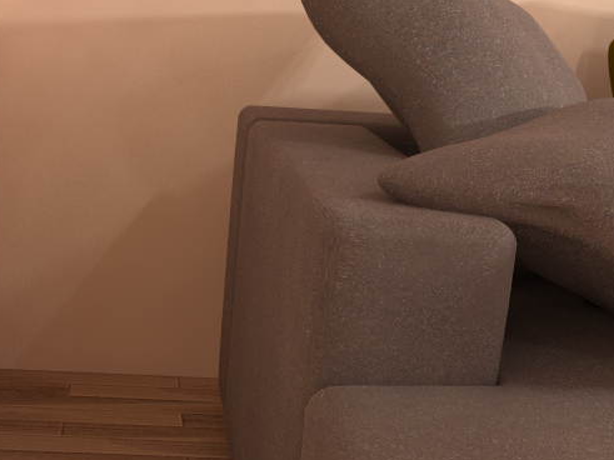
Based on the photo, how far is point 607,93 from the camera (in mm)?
2949

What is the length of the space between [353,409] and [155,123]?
5.15 ft

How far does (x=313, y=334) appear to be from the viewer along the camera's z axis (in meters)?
1.46

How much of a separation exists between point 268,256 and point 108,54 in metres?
1.07

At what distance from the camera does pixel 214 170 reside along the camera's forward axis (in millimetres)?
2840

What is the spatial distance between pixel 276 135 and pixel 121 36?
2.58 ft

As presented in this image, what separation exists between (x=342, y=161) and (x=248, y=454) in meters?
0.56

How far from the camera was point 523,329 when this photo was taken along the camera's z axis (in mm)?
1709

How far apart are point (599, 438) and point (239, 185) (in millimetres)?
1310

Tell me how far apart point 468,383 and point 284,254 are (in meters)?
0.37

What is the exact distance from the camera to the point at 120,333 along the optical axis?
9.51 feet

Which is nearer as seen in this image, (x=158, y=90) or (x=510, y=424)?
(x=510, y=424)

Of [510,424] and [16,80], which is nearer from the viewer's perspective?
[510,424]

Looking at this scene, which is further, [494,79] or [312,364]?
[494,79]

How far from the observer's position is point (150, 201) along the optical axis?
283 centimetres

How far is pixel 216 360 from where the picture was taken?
9.70 ft

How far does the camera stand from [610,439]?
1.27 m

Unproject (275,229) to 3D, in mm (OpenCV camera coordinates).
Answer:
(-51, -1, 1811)

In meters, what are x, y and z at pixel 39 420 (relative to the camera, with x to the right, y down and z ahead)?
(-0.63, 0.45, 2.56)

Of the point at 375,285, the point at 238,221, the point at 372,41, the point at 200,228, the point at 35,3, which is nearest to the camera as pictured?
the point at 375,285

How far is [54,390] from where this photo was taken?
9.04 ft

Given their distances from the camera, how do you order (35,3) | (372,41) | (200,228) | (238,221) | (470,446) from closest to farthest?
1. (470,446)
2. (372,41)
3. (238,221)
4. (35,3)
5. (200,228)

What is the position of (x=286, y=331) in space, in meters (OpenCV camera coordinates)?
(-0.03, 0.15, 1.63)
